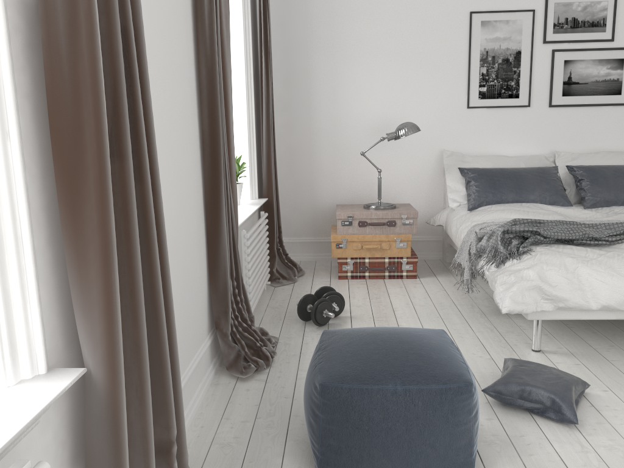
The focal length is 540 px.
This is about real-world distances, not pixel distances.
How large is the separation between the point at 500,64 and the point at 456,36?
46 centimetres

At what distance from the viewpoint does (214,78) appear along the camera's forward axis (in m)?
2.50

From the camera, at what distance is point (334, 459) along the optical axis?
1.79 m

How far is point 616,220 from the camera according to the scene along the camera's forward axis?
3503 millimetres

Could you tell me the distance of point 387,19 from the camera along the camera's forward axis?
4.69 m

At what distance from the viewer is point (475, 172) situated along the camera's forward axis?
4.43 m

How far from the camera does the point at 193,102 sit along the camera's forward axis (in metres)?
2.43

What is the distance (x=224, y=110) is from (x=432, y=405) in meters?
1.77

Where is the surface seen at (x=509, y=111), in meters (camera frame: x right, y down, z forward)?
(1.75, -1.09, 4.78)

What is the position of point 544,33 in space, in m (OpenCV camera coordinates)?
(2.00, -1.72, 4.64)

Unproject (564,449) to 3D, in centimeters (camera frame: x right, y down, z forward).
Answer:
(94, 80, 201)

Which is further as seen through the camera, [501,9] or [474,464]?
[501,9]

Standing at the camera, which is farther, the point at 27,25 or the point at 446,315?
the point at 446,315

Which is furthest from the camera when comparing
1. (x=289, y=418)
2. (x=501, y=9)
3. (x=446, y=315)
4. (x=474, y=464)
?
(x=501, y=9)

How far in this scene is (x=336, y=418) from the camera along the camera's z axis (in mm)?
1769

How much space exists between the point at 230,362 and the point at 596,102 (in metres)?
3.97

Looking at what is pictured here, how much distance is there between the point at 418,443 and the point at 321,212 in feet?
11.2

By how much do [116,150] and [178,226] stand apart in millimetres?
972

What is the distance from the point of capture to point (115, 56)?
1195 millimetres

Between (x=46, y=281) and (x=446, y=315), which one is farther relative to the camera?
(x=446, y=315)

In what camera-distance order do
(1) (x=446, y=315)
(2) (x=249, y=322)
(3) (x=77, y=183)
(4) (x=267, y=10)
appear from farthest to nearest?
1. (4) (x=267, y=10)
2. (1) (x=446, y=315)
3. (2) (x=249, y=322)
4. (3) (x=77, y=183)

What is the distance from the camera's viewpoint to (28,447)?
1.12 metres

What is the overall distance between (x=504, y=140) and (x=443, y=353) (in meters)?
3.41
